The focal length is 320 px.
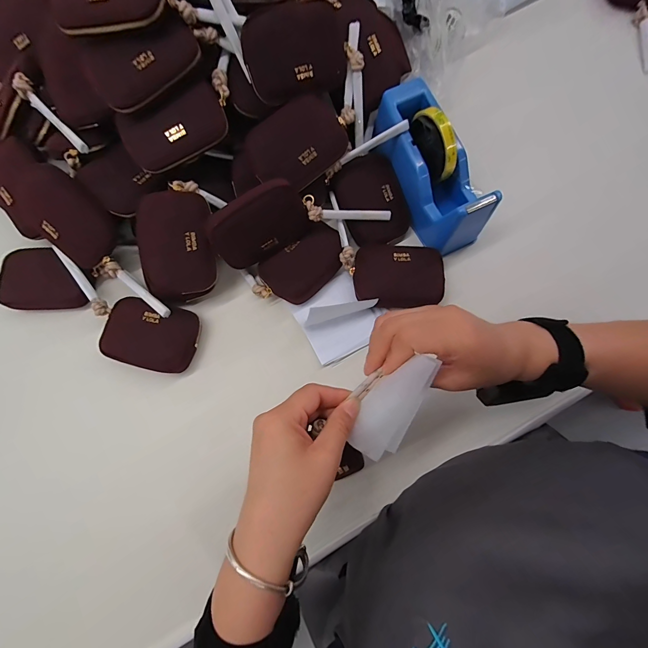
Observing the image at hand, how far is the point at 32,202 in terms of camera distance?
0.40 m

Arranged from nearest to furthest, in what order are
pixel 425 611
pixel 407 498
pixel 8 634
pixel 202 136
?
pixel 425 611
pixel 407 498
pixel 202 136
pixel 8 634

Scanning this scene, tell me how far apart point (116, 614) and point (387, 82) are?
124.4 cm

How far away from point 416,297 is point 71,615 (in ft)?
3.35

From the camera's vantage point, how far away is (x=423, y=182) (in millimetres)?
401

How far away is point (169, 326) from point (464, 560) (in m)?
0.38

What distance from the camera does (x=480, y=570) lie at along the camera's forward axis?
7.99 inches

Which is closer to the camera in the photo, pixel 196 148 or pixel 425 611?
pixel 425 611

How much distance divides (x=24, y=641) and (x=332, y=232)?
3.304 feet

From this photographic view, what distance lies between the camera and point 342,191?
43.7cm

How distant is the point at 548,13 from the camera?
1.857 ft

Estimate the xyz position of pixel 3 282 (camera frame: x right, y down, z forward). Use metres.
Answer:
(-0.419, -0.054, 0.424)

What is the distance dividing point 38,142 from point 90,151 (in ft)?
0.30

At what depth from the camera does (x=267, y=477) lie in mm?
209

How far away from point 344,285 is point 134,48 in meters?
0.34

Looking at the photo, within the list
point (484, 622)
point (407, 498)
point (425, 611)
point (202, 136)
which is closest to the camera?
point (484, 622)

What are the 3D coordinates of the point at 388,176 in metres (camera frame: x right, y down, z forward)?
(0.087, -0.200, 0.441)

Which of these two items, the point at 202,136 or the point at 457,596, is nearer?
the point at 457,596

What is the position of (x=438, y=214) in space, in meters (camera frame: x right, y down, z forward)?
(0.144, -0.137, 0.408)

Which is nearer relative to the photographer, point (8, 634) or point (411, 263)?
point (411, 263)

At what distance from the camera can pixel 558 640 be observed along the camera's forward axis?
0.16m

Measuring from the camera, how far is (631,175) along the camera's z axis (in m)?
0.81

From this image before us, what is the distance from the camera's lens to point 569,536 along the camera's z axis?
0.20m
